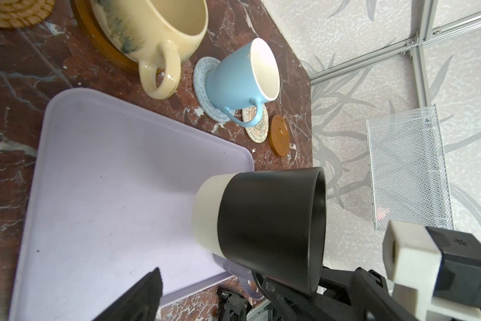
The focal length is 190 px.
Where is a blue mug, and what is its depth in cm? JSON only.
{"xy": [243, 81], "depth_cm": 27.6}
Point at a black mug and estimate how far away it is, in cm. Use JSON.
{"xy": [260, 213], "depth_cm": 13.4}
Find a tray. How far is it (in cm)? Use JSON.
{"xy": [124, 166], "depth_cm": 22.2}
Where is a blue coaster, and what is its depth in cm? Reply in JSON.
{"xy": [206, 64], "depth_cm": 33.6}
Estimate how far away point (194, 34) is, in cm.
21.9
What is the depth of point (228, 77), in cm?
28.7
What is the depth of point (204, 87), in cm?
32.9
